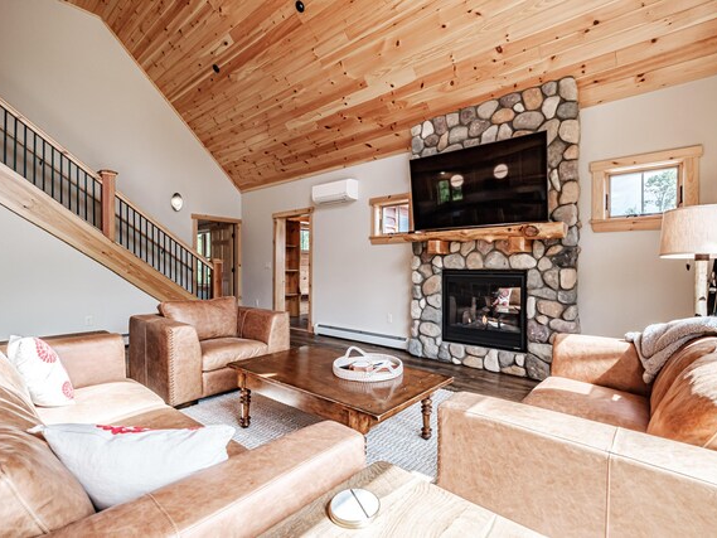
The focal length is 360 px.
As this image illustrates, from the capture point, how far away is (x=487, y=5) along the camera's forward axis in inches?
114

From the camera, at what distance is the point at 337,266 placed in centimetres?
551

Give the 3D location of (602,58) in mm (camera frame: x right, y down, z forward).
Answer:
(2035, -1749, 2925)

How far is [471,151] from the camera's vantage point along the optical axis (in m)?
3.74

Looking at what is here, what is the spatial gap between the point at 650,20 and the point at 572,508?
11.0ft

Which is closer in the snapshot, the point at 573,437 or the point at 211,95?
the point at 573,437

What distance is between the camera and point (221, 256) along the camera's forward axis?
25.5 ft

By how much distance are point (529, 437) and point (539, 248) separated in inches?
112

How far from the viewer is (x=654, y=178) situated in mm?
3012

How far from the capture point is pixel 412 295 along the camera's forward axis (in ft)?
14.6

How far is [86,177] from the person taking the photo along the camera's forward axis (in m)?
5.10

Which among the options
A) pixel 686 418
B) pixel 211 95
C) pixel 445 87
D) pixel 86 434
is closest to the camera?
pixel 86 434

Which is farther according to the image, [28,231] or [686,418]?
[28,231]

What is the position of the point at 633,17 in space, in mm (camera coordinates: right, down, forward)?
(2042, -1871, 2604)

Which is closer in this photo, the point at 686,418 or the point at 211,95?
the point at 686,418

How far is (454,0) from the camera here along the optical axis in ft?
9.72

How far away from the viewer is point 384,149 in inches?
188

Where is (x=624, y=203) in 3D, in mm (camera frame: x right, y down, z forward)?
(2381, -586, 3140)

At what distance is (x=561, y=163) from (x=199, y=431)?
359cm

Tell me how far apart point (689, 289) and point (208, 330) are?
4.09 m

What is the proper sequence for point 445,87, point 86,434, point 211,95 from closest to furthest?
1. point 86,434
2. point 445,87
3. point 211,95

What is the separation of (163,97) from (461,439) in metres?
7.11

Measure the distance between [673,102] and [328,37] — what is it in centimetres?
320
